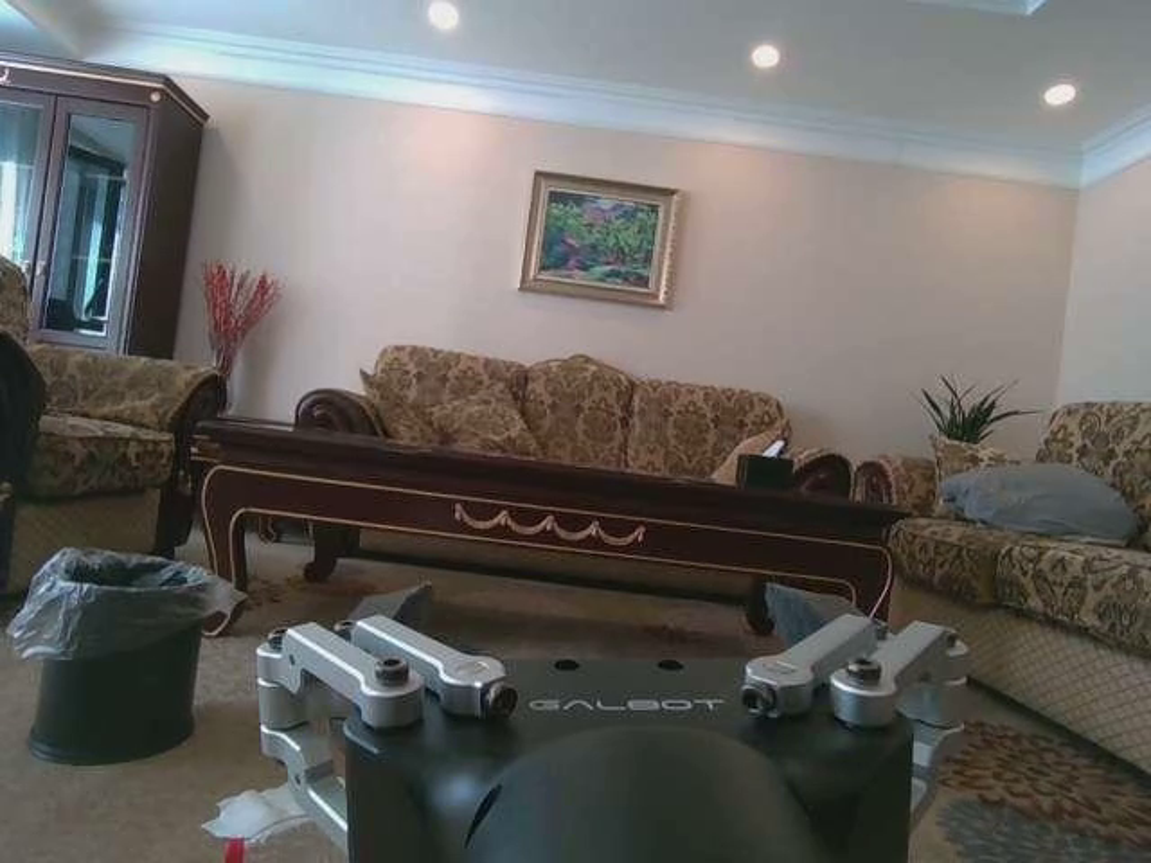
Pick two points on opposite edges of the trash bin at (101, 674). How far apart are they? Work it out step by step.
Actual span ~ 33.8 cm
Edge pixels: (68, 763), (145, 558)
Apparent span = sqrt((145 - 68)**2 + (763 - 558)**2) = 219 px
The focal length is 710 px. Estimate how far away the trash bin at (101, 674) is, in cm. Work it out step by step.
Distance = focal length * actual span / apparent span = 710 * 33.8 / 219 = 109.6 cm
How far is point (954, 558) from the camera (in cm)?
203.5
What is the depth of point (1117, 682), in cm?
149.5
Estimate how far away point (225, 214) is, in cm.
376.5
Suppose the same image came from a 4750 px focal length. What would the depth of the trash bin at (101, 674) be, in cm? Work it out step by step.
Distance = focal length * actual span / apparent span = 4750 * 33.8 / 219 = 733.1 cm
